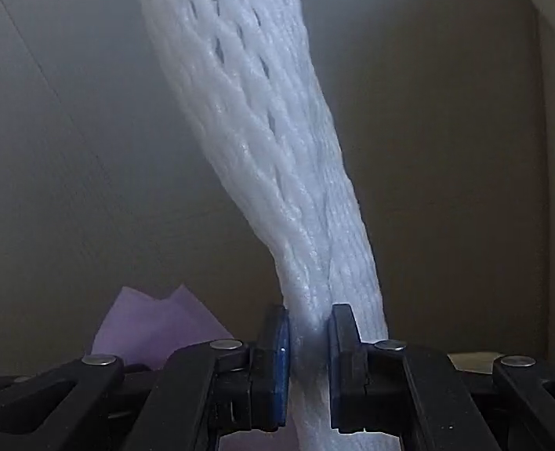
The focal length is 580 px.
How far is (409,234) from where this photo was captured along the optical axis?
52.9 centimetres

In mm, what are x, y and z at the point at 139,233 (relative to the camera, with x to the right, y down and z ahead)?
(-126, 8, 530)

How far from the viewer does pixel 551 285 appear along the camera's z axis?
56.6cm

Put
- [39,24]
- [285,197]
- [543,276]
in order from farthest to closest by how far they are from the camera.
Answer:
[543,276] → [39,24] → [285,197]

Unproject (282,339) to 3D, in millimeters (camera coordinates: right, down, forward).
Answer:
(1, 22, 115)

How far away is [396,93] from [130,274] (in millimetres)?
311

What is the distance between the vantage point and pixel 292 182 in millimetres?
130

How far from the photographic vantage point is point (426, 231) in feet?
1.729

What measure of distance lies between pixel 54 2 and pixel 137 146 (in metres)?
0.135

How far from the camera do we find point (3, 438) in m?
0.066

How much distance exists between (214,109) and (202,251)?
0.427 m

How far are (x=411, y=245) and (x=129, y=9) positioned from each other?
32.3cm

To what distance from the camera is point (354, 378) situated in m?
0.096

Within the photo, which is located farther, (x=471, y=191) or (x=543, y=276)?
(x=543, y=276)

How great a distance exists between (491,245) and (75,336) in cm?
46.5

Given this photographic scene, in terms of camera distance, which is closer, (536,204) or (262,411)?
(262,411)

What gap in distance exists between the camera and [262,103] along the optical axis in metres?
0.127

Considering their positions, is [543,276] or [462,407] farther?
[543,276]

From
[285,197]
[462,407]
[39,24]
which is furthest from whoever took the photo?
[39,24]

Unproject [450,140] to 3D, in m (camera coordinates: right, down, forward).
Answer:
(0.138, -0.067, 0.455)

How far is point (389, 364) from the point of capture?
0.318 feet

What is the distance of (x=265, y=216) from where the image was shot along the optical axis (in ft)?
0.425

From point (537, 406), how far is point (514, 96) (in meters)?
0.400
